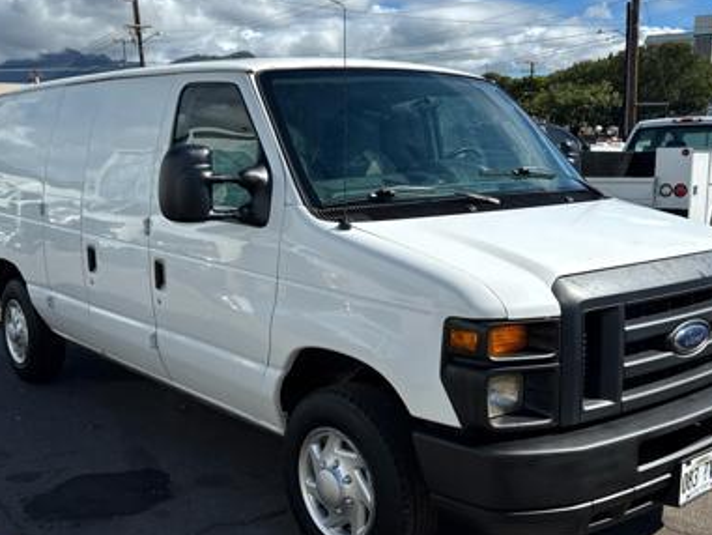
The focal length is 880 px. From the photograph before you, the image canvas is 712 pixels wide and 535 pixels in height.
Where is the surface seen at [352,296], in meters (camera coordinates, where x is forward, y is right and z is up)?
(3.42, -0.02, -0.11)

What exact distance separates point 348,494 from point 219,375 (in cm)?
100

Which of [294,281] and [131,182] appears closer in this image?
[294,281]

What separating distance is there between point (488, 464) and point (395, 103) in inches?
78.4

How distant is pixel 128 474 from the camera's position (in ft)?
15.9

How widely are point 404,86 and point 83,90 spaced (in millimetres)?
2248

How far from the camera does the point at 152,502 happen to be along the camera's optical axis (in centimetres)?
449

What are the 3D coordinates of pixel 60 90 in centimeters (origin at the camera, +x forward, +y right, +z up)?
(585, -197, 118)

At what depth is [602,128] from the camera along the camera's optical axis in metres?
71.3

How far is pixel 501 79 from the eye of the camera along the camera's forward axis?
260ft

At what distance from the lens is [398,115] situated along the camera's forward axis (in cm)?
429

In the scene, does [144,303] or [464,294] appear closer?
[464,294]

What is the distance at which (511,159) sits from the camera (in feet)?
14.7

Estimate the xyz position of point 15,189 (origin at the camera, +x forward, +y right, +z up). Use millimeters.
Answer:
(6239, -2430, 554)

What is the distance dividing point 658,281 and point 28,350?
4691 mm

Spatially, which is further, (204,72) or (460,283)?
(204,72)

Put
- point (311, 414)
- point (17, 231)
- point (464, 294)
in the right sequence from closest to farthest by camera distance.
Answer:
point (464, 294) < point (311, 414) < point (17, 231)

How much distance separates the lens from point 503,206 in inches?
158

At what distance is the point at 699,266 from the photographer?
359 centimetres

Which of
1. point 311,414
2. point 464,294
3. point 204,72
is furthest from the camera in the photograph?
point 204,72

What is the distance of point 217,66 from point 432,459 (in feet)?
7.38

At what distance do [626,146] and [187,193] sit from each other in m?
12.0

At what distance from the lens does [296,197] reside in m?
3.73
